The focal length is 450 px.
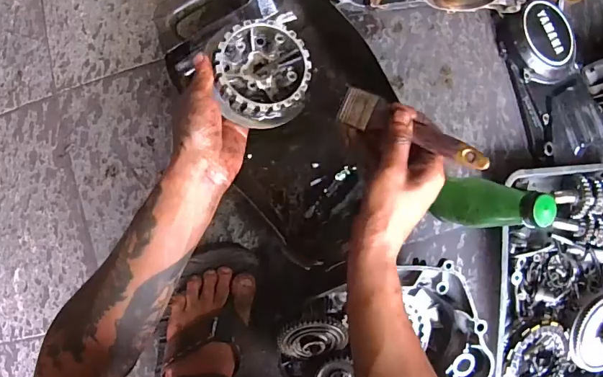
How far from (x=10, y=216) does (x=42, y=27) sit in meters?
0.25

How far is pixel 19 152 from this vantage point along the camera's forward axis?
0.48 meters

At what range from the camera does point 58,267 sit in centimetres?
49.0

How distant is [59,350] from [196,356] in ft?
0.64

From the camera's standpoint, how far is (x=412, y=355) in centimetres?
33.0

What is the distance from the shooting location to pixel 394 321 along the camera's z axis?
341 mm

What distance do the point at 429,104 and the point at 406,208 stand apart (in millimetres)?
246

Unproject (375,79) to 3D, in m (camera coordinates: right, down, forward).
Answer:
(0.077, -0.111, 0.444)

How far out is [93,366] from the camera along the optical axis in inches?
12.02

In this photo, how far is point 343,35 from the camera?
453 mm

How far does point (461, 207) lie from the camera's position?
1.550 ft

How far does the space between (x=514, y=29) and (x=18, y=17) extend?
26.42 inches

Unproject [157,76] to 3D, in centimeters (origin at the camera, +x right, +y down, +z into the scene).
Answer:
(-17.0, -13.5, 49.9)

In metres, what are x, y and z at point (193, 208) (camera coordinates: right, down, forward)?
(-0.087, 0.016, 0.354)

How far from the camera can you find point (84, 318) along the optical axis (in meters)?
0.30

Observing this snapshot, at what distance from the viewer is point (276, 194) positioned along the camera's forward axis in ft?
1.75
